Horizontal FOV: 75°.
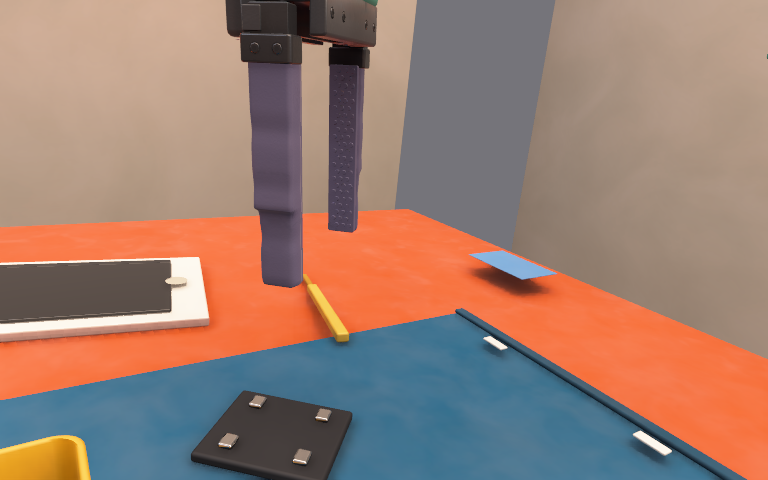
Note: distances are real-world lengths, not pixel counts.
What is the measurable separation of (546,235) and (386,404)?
1925 mm

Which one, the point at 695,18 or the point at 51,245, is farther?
the point at 695,18

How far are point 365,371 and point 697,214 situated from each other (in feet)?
5.316

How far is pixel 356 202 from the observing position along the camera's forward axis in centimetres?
31.5

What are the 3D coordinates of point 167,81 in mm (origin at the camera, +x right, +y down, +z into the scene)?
(-504, -369, 1172)

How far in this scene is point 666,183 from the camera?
66.20 inches

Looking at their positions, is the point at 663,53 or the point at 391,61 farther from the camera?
the point at 663,53

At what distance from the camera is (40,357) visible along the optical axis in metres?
0.362

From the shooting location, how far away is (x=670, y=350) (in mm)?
475

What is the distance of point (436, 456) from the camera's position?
0.276 meters

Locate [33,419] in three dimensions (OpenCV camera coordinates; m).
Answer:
(-0.190, 0.097, 0.273)

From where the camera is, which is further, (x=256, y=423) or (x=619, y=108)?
(x=619, y=108)

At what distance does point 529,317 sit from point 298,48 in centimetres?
39.8

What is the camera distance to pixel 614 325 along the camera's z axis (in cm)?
51.9

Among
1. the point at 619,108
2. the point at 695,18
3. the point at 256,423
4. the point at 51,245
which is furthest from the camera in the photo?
the point at 619,108

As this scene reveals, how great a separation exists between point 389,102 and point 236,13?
130.5 cm

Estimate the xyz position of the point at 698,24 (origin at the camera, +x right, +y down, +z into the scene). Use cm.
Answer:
(97.7, -67.0, 156.5)

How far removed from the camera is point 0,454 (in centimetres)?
17.5

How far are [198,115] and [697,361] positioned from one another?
1.145m

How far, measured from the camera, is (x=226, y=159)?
1296 millimetres

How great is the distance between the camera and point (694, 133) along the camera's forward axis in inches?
62.87

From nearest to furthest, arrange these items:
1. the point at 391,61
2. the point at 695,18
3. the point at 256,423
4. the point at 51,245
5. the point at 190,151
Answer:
1. the point at 256,423
2. the point at 51,245
3. the point at 190,151
4. the point at 391,61
5. the point at 695,18

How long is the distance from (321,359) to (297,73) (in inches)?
8.67
